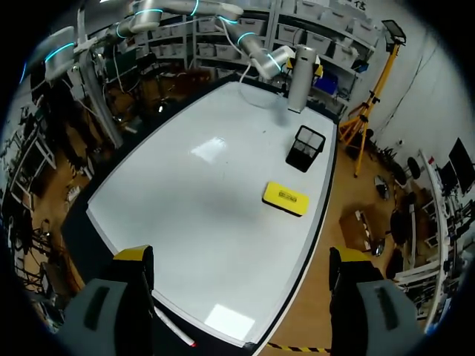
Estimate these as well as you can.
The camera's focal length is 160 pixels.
Query: Can I get the width of the yellow eraser?
Result: roughly 51 mm
Query: What depth does the camera see the yellow eraser at?
Result: It's about 352 mm away.
